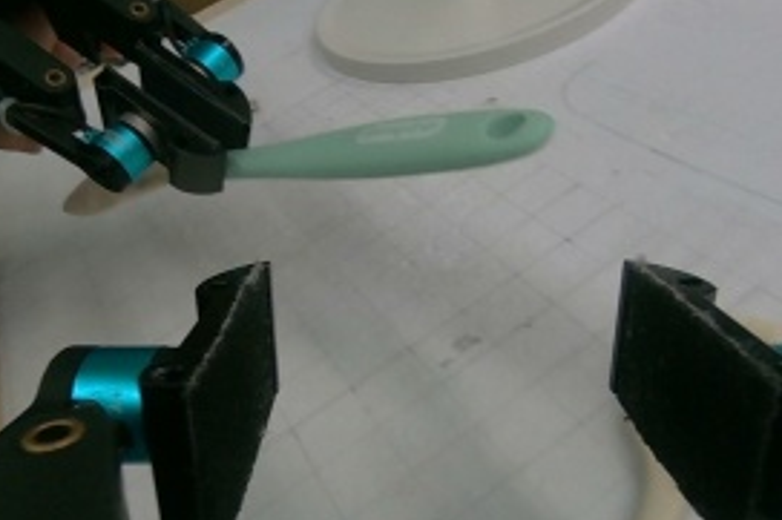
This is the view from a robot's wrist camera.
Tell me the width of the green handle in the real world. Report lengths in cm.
Approx. 1.1 centimeters
